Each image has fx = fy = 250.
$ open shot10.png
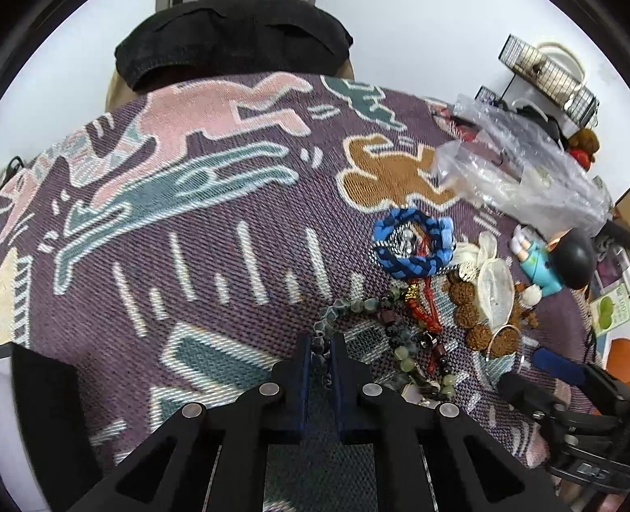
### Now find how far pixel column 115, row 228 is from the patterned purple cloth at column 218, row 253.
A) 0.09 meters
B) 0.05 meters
A) 0.09 meters

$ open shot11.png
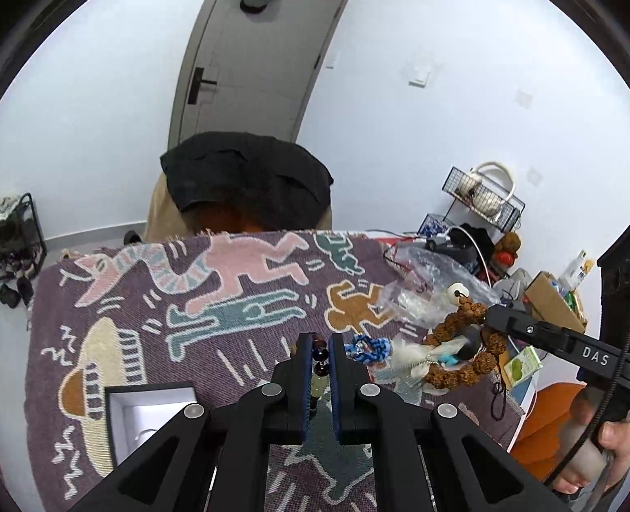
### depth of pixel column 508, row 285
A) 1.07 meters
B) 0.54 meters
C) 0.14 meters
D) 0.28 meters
B) 0.54 meters

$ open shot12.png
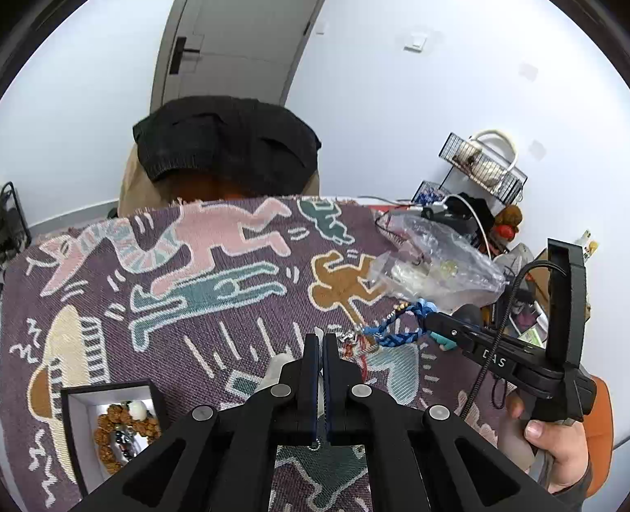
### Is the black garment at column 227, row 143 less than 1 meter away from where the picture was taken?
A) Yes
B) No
A) Yes

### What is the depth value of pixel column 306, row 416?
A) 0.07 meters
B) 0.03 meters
A) 0.07 meters

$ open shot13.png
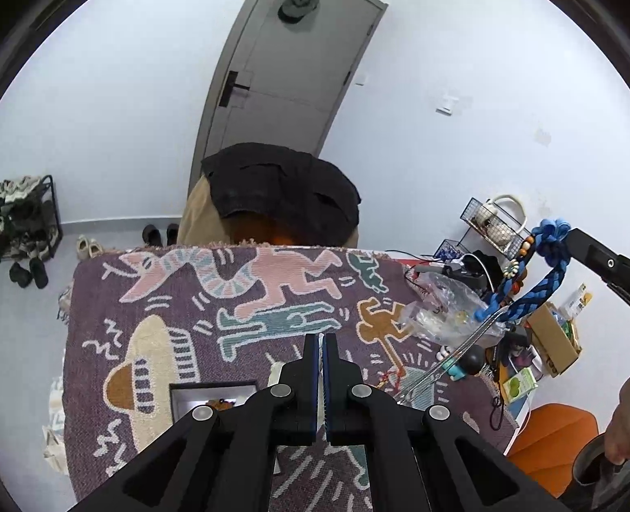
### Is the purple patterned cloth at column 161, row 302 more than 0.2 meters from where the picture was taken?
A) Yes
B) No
A) Yes

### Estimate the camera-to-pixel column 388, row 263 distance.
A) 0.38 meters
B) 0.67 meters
B) 0.67 meters

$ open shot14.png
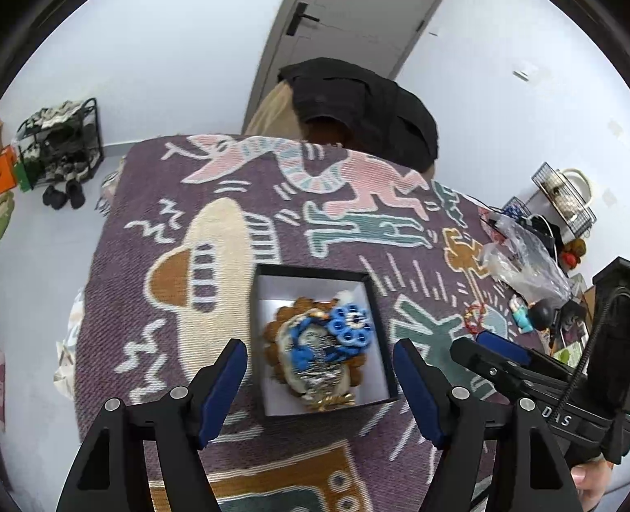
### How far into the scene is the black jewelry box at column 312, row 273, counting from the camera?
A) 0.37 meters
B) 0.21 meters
B) 0.21 meters

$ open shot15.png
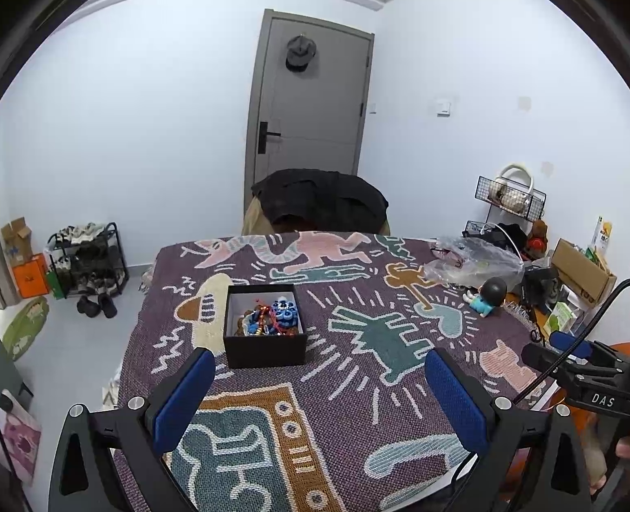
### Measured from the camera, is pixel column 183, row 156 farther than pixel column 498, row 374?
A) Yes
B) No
A) Yes

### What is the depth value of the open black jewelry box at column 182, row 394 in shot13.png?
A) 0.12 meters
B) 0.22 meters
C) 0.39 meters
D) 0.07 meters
B) 0.22 meters

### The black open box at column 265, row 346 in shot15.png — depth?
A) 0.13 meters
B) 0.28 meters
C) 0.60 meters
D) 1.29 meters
B) 0.28 meters

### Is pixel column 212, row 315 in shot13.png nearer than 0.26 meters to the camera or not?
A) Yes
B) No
B) No

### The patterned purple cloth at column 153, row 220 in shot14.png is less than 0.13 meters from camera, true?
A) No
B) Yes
A) No

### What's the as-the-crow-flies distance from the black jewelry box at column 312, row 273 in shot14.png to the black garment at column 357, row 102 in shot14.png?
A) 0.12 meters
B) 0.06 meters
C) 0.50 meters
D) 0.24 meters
C) 0.50 meters

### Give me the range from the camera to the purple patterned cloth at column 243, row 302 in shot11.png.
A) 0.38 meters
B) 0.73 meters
A) 0.38 meters

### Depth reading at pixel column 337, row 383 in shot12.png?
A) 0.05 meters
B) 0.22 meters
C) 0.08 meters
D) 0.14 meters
C) 0.08 meters

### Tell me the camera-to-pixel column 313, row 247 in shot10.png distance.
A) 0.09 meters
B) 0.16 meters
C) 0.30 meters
B) 0.16 meters

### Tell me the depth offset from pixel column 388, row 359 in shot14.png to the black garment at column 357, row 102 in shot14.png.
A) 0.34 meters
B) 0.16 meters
A) 0.34 meters

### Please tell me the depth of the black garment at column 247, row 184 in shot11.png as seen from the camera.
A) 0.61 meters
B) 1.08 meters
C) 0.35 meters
A) 0.61 meters

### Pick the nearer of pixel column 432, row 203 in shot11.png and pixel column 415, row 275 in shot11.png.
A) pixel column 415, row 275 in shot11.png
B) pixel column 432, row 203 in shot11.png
A) pixel column 415, row 275 in shot11.png

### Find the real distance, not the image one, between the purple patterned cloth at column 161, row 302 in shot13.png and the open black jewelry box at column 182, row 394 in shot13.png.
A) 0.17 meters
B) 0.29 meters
A) 0.17 meters

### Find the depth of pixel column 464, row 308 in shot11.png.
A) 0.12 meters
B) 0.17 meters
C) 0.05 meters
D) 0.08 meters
B) 0.17 meters

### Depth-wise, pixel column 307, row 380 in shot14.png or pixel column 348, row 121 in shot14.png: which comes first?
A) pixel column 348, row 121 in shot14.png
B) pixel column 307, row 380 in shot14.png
B) pixel column 307, row 380 in shot14.png

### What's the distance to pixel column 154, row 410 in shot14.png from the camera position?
0.06 meters

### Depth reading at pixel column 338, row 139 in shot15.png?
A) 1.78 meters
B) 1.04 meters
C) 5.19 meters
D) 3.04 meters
A) 1.78 meters

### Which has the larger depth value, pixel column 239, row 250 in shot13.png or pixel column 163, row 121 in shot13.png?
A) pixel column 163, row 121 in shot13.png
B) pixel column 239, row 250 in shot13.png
A) pixel column 163, row 121 in shot13.png

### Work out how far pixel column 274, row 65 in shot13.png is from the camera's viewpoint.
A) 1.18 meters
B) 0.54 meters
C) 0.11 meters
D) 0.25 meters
A) 1.18 meters

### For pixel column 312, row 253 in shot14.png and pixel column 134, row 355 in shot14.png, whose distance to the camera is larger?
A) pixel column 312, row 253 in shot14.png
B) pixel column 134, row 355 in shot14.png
A) pixel column 312, row 253 in shot14.png

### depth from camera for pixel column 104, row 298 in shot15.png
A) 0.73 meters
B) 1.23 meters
B) 1.23 meters

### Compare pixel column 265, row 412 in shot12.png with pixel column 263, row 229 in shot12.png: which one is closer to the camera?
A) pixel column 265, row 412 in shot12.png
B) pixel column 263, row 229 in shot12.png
A) pixel column 265, row 412 in shot12.png

